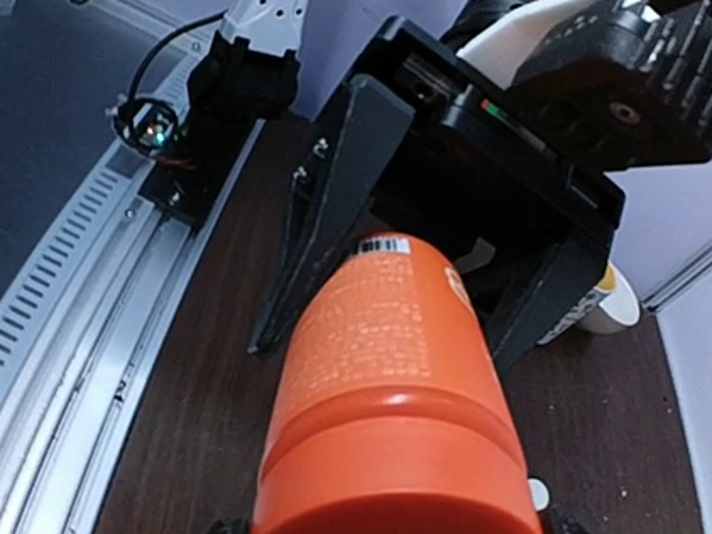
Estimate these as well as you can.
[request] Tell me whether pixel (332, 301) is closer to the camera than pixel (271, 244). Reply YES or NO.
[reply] YES
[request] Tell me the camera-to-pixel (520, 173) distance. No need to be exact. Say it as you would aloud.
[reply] Sixteen centimetres
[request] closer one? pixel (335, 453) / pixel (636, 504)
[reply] Pixel (335, 453)
